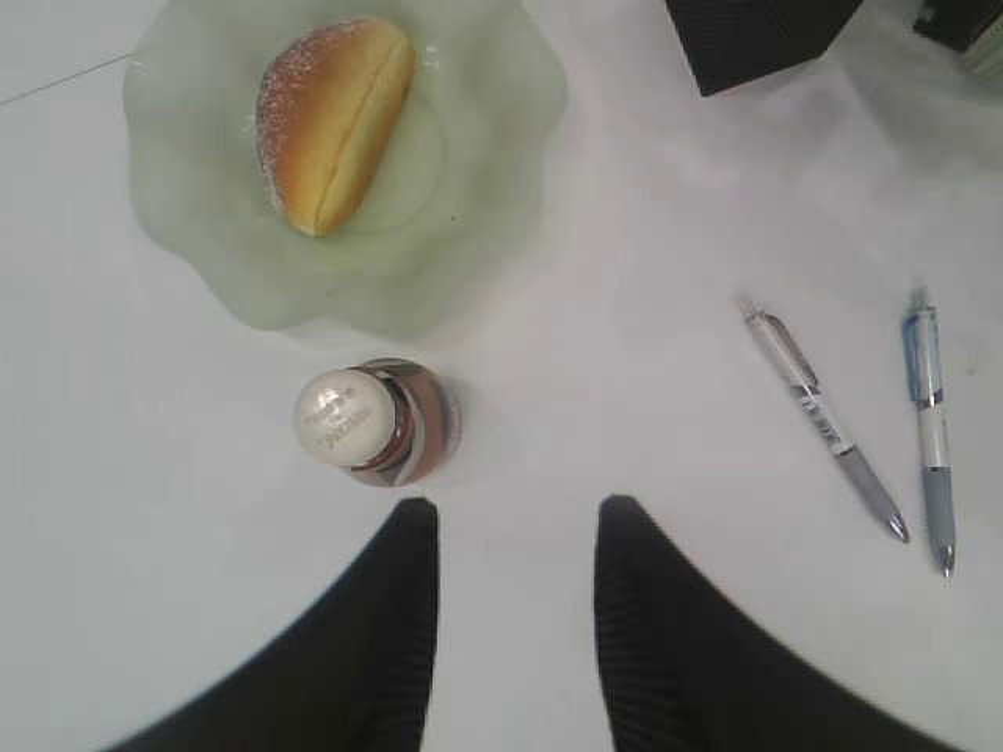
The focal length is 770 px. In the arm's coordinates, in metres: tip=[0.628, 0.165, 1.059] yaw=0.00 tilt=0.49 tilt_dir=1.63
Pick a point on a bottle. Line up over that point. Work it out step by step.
Bottle: pixel (378, 419)
Spot straight below the gripper: (525, 476)
Offset right in the image ≈ -0.048 m
Offset up in the image ≈ 0.025 m
Image right, in the arm's axes = (cos(yaw), sin(yaw)) = (cos(0.00), sin(0.00)) = (1.000, 0.000)
Image up, in the arm's axes = (-sin(yaw), cos(yaw)) = (0.000, 1.000)
Move = offset right · image right + offset up · image up = -0.048 · (1.000, 0.000) + 0.025 · (0.000, 1.000) = (-0.048, 0.025) m
Target = tip + move = (0.628, 0.165) + (-0.048, 0.025) = (0.580, 0.190) m
Distance to move = √((-0.048)² + 0.025²) = 0.054 m
Already lined up (within 0.02 m)? 0.054 ≥ 0.02, so no
